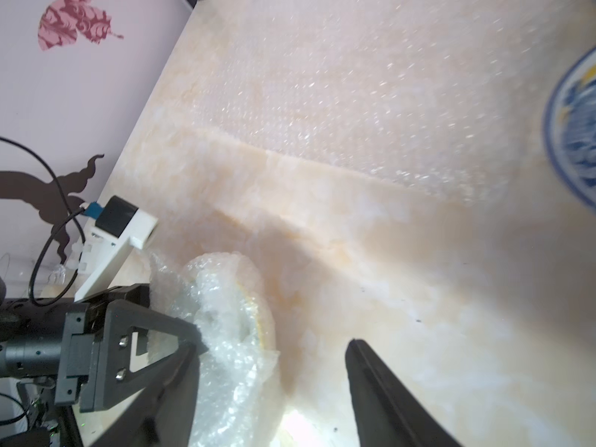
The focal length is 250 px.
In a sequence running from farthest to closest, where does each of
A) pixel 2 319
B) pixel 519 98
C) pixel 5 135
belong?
pixel 5 135
pixel 519 98
pixel 2 319

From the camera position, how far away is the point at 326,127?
0.279 metres

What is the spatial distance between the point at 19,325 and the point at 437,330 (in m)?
0.306

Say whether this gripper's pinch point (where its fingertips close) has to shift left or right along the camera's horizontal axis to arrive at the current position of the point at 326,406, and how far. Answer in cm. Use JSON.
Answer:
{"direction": "right", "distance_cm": 3.1}

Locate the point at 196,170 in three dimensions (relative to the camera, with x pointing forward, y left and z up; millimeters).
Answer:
(370, 158, 76)

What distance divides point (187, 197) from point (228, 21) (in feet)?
1.101

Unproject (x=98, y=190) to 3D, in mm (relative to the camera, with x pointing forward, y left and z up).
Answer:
(541, 468, 72)

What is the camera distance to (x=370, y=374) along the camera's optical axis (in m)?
0.078

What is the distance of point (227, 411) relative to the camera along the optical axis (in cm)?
17.3

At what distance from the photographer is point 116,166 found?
0.510 meters

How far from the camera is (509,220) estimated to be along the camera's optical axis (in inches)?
7.47

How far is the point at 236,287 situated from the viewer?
7.55 inches

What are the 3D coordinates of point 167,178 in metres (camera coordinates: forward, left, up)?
(0.404, 0.224, 0.072)

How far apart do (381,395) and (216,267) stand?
0.523ft

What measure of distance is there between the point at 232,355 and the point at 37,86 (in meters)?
0.602

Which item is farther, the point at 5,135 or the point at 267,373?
the point at 5,135

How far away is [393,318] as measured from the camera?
7.99 inches

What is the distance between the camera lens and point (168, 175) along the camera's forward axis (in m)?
0.403

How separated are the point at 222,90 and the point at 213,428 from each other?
0.411 metres

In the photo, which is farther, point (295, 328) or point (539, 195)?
point (295, 328)

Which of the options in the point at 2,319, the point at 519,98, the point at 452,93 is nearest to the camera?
the point at 2,319

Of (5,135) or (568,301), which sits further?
(5,135)

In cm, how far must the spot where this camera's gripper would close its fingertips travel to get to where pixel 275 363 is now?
9.7

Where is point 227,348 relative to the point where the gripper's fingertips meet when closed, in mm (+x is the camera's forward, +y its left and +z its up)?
(86, 44, -38)

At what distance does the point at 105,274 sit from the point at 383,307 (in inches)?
9.25

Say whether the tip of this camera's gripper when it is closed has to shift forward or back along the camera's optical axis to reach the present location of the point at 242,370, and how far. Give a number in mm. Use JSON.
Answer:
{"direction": "forward", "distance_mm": 81}

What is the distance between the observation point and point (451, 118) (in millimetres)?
224
